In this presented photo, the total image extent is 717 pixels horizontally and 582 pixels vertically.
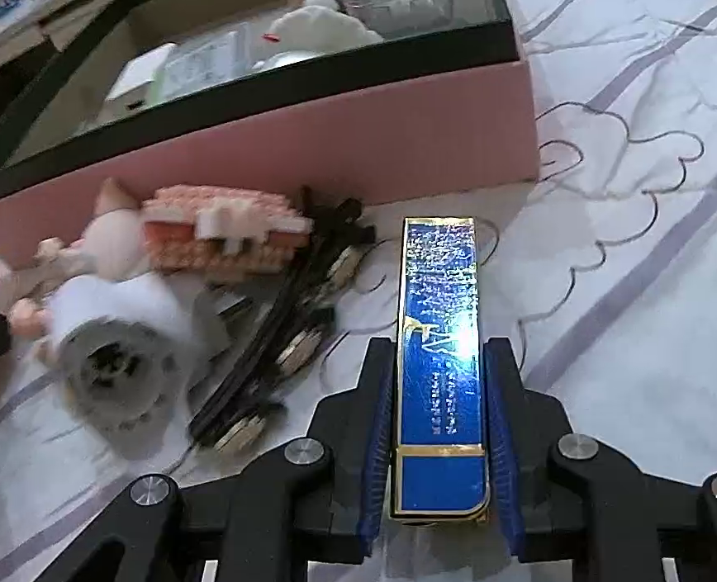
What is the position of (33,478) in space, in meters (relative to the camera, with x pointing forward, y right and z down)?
(0.155, -0.125, 0.074)

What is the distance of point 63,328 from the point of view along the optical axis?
12.3 cm

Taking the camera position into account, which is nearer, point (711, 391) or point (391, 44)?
point (711, 391)

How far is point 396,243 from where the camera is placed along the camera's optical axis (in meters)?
0.163

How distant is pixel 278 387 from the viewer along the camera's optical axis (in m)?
0.146

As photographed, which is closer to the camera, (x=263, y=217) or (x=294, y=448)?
(x=294, y=448)

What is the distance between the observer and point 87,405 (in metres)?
0.133

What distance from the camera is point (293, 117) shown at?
14.9 cm

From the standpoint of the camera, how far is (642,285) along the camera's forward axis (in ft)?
0.406

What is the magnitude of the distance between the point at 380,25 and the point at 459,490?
0.193m

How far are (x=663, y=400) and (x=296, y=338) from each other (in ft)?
0.325

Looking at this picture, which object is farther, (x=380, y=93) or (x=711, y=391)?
(x=380, y=93)

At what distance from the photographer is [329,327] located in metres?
0.153

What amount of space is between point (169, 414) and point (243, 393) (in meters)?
0.028

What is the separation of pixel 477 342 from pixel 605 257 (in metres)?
0.053

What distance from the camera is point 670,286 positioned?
12.0 cm

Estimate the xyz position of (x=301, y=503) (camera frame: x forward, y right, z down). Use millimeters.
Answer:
(75, -10, 33)

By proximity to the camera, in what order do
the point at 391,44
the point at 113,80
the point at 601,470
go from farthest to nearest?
the point at 113,80
the point at 391,44
the point at 601,470

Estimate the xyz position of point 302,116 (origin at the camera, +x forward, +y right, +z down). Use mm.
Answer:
(148, -18, -52)

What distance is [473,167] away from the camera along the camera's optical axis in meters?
0.159

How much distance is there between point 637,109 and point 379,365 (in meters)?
0.139

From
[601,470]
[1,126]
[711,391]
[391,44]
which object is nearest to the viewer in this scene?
[601,470]

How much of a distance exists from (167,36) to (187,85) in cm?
19.3
